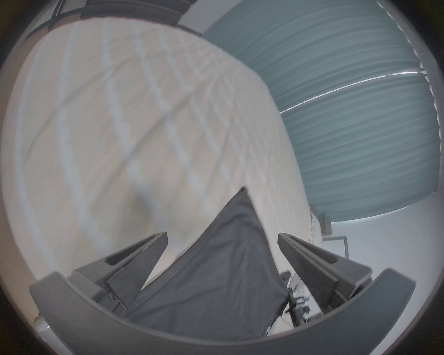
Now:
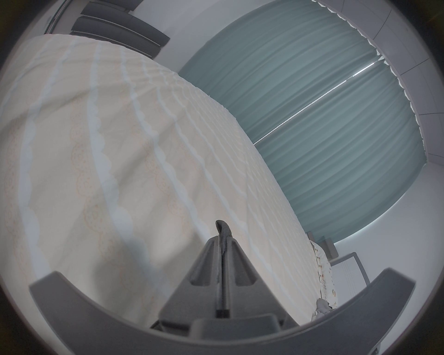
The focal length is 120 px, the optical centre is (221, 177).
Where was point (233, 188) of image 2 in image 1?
[261, 156]
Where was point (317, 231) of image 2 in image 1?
[319, 207]
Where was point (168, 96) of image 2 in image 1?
[223, 83]
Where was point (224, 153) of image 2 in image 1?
[258, 130]
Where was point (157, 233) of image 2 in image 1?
[234, 176]
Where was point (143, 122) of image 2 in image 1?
[219, 115]
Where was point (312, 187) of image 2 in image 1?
[325, 165]
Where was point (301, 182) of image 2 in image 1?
[316, 158]
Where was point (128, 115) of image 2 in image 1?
[212, 111]
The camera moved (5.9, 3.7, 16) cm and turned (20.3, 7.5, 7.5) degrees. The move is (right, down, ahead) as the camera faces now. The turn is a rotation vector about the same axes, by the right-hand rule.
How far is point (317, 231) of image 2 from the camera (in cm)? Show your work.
In image 1: (319, 207)
Lens distortion: too large to triangulate
Estimated depth ≈ 123.6 cm
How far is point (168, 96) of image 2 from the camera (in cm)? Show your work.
In image 1: (223, 83)
Lens distortion: too large to triangulate
Estimated depth ≈ 25.7 cm
